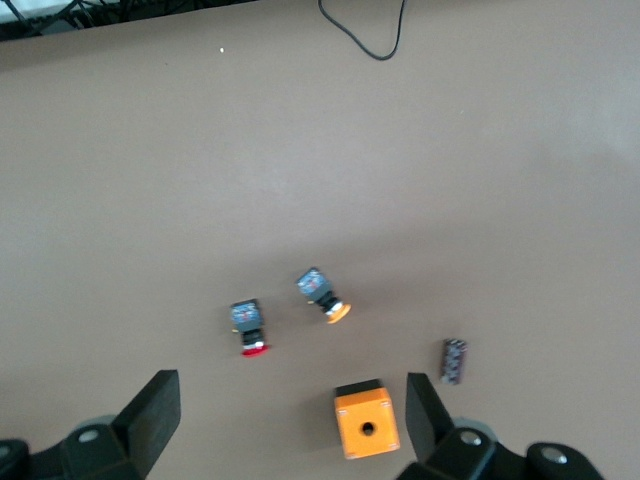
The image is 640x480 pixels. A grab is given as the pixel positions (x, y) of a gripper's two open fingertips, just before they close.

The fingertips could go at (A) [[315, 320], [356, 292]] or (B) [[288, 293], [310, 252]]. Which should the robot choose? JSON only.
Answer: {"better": "A", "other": "slips"}

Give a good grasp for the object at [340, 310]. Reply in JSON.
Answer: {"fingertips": [[308, 304], [337, 279]]}

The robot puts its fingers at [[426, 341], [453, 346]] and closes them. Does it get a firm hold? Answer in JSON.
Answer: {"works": false, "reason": "finger_hits_object"}

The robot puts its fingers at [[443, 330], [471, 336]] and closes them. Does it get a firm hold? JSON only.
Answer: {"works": false, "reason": "slips"}

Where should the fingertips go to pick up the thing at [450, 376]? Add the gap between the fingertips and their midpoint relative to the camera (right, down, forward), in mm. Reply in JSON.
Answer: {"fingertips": [[437, 356], [465, 361]], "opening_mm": 45, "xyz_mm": [195, 179, 586]}

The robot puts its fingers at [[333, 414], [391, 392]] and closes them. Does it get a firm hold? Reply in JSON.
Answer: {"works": true}

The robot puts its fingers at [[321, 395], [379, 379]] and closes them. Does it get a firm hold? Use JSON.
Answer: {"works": false, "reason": "slips"}

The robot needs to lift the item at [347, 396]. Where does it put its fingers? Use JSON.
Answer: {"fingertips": [[334, 424], [395, 410]]}

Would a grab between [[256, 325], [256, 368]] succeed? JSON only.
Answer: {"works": false, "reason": "finger_hits_object"}

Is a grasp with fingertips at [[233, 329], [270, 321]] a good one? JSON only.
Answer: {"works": true}

